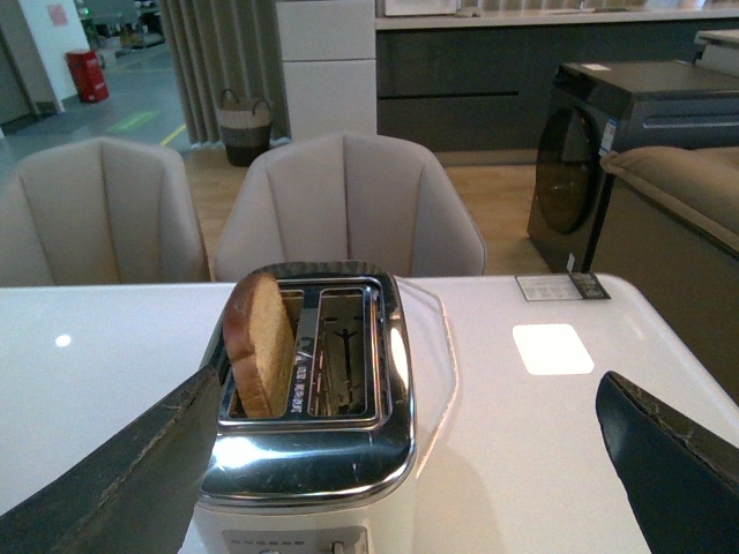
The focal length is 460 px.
- Is the camera more than 600 millimetres away from the bread at pixel (259, 344)?
= no
- How far away does the washing machine at pixel (613, 140) sit from the point where this was shot in millimeters?
= 1539
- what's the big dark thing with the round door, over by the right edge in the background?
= it looks like a front-loading washing machine.
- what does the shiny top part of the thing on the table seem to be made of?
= it seems to be made of polished metal, like chrome or stainless steel.
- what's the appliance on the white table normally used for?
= it's a toaster, so it's used for toasting slices of bread.
- What's the camera depth reading for the spot at pixel (158, 159) in millimeters?
= 893
- Tell me: the point at pixel (562, 287) or the spot at pixel (499, 485), which is nearer the camera?
= spot at pixel (499, 485)
